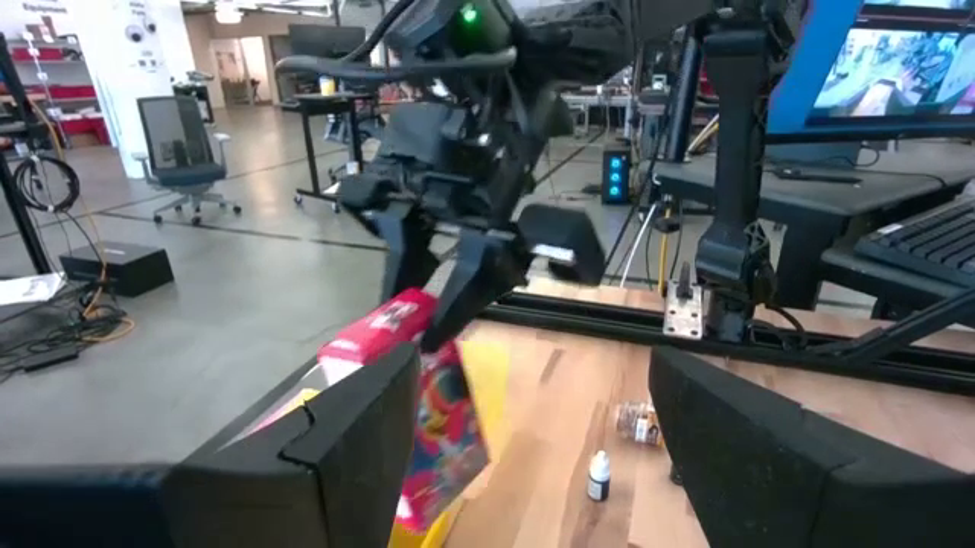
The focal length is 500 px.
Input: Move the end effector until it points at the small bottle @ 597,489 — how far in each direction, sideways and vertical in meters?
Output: right 0.083 m, then down 0.269 m
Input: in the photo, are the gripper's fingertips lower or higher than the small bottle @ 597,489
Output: higher
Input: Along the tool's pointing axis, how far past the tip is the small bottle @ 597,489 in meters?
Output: 0.249 m
